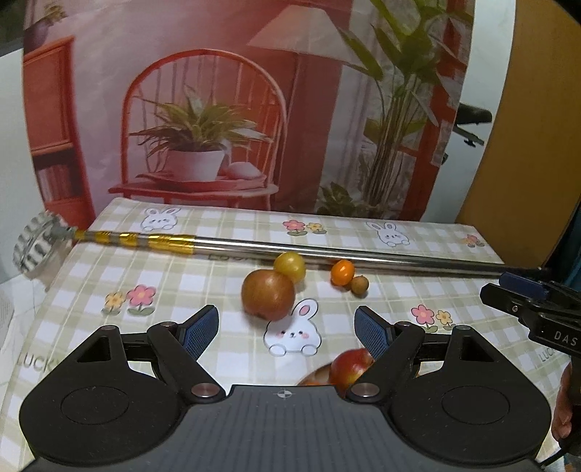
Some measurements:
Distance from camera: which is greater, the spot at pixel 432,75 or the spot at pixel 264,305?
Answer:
The spot at pixel 432,75.
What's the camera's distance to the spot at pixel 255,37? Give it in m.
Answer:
Approx. 0.460m.
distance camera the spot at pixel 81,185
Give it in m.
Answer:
Approx. 0.578m.
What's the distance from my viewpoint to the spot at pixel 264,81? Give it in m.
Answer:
Approx. 0.531m.
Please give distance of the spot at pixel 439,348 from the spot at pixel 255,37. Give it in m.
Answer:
Approx. 0.628m.
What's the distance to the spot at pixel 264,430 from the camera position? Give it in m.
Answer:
Approx. 0.047m.
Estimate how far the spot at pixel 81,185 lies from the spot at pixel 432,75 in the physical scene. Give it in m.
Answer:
Approx. 1.001m.
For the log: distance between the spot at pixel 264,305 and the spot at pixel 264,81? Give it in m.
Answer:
Approx. 0.493m.
